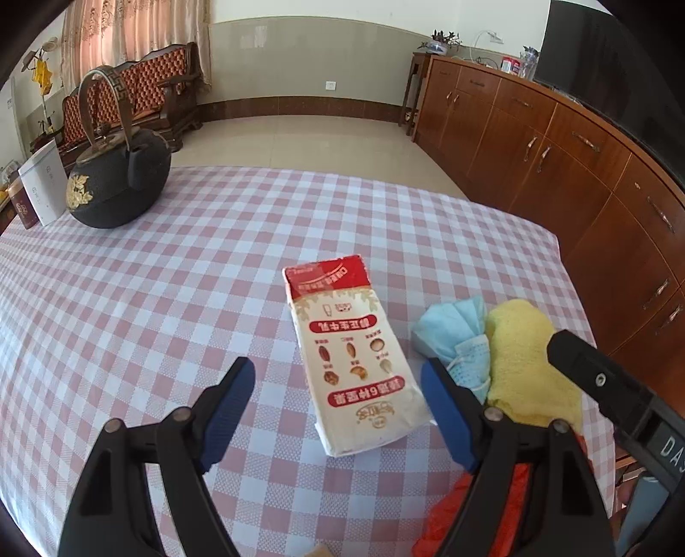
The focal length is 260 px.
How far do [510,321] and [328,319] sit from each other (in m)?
0.110

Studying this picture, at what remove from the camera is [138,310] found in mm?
164

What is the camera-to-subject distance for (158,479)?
0.096 metres

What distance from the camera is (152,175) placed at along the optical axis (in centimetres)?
20.3

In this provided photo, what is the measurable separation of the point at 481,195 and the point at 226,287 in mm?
1359

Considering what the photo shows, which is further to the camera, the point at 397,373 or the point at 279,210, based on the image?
the point at 279,210

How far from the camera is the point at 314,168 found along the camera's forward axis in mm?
1290

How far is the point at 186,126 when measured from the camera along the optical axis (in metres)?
1.474

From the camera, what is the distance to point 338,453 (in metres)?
0.096

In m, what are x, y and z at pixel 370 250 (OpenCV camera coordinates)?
(0.031, -0.036, 0.222)

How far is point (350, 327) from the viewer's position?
0.137 meters

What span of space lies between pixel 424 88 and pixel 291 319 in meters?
2.071

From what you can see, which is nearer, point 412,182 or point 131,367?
point 131,367

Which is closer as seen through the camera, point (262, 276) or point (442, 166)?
point (262, 276)

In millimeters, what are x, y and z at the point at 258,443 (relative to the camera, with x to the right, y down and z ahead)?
(-42, 83, 122)

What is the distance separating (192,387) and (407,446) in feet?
0.436

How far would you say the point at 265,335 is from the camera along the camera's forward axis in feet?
0.541

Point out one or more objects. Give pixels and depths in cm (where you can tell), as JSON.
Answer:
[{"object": "checked tablecloth", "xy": [171, 300], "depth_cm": 17.3}, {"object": "yellow cloth", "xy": [526, 364], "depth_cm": 11.2}, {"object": "red-and-white milk carton", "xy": [355, 356], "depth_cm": 12.7}, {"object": "white box", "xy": [43, 184]}, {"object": "black iron teapot", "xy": [120, 180]}, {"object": "red plastic bag", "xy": [445, 515]}]
